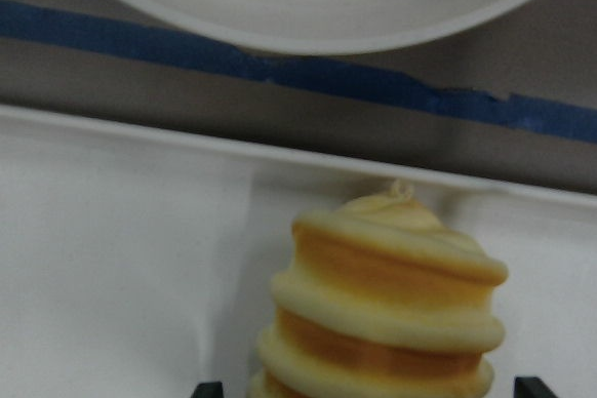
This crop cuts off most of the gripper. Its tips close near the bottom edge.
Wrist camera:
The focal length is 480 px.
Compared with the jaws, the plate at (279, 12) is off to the left.
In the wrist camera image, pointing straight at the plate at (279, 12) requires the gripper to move up.
